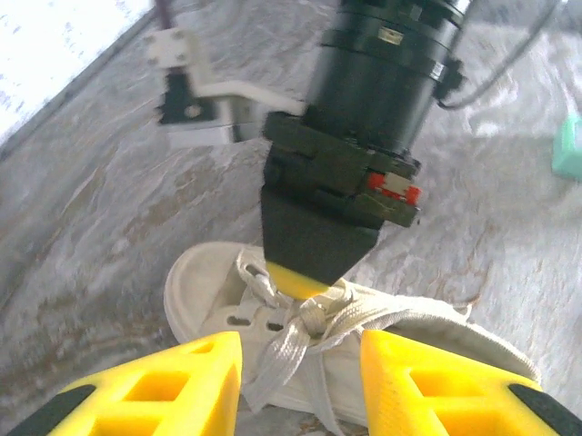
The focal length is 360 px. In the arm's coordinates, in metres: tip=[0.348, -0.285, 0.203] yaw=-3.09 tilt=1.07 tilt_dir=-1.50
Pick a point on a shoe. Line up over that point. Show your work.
Shoe: pixel (300, 344)
Spot straight below the gripper: (311, 427)
Gap right in the image ~ -0.004 m
Gap up in the image ~ 0.031 m
Image right, in the arm's axes = (cos(yaw), sin(yaw)) = (cos(-3.09), sin(-3.09)) = (-0.999, -0.052)
Image up, in the arm's axes = (-sin(yaw), cos(yaw)) = (0.052, -0.999)
Move = gap right * image right + gap up * image up = -0.004 * (-0.999, -0.052) + 0.031 * (0.052, -0.999) = (0.006, -0.031) m
New position = tip + move = (0.348, -0.285) + (0.006, -0.031) = (0.354, -0.316) m
Distance to move = sqrt(0.006**2 + (-0.031)**2) = 0.032 m
Lined up before moving (within 0.02 m)? 0.032 >= 0.02, so no
